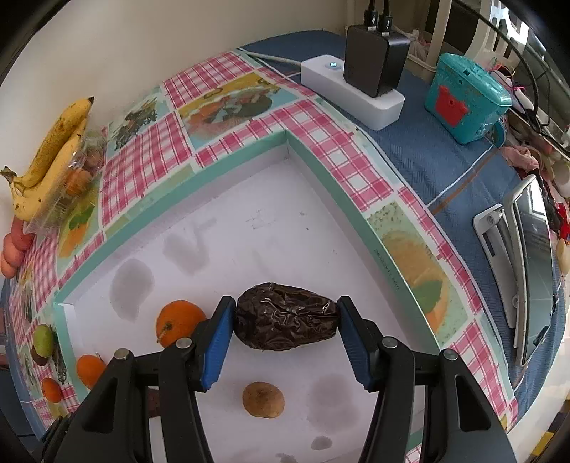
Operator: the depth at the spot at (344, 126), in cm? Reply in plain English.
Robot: 15.5 cm or so.
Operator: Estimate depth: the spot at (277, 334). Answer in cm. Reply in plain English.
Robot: It's 9.3 cm away.
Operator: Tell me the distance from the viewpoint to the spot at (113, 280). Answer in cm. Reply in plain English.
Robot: Depth: 14.3 cm.
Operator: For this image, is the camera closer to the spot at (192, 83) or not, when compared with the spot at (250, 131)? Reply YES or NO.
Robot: NO
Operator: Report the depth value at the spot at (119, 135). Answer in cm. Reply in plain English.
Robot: Around 21.2 cm.
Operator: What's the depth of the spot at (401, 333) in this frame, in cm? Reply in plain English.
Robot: Its depth is about 11.2 cm.
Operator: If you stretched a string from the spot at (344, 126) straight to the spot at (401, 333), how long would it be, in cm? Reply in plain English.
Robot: That's roughly 15.9 cm.
